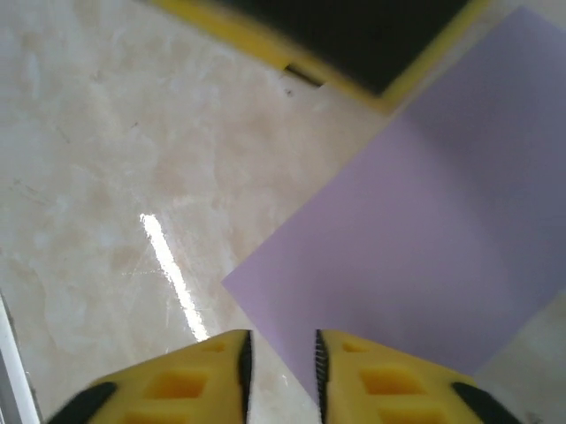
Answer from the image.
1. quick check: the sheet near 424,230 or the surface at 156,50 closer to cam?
The sheet near 424,230.
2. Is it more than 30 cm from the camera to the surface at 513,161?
No.
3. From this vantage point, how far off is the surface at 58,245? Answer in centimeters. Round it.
Roughly 17 cm.
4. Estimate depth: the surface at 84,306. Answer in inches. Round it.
Roughly 7 in.
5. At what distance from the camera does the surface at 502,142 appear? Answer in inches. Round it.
Roughly 6 in.
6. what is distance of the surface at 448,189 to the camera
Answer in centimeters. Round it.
Roughly 16 cm.
